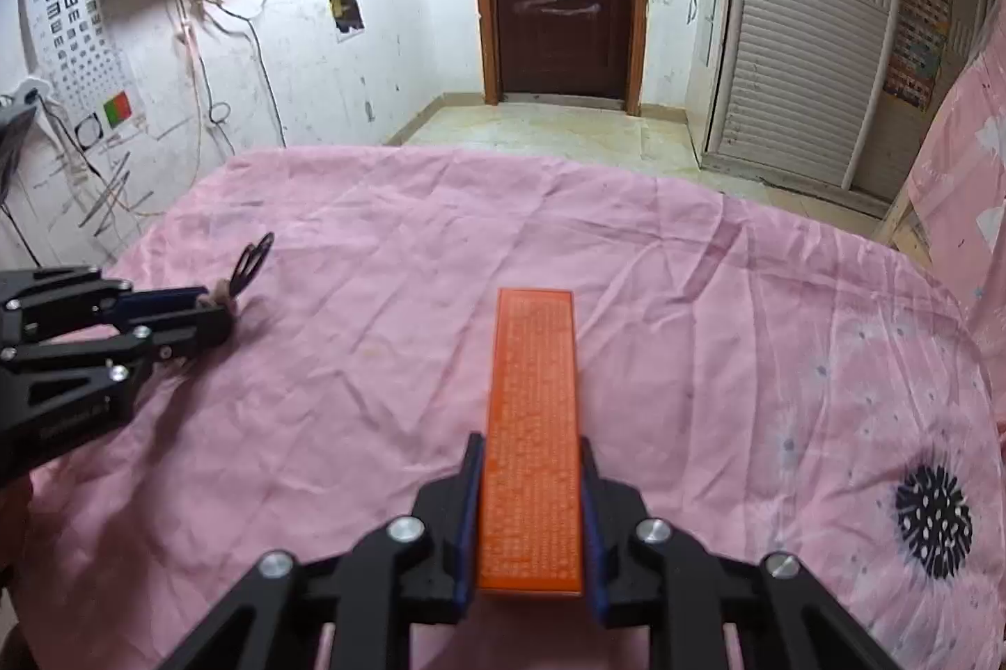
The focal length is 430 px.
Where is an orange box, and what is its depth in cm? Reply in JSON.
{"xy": [528, 543], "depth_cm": 8.9}
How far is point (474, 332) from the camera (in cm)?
15.8
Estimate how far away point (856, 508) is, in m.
0.106
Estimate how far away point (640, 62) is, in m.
1.878
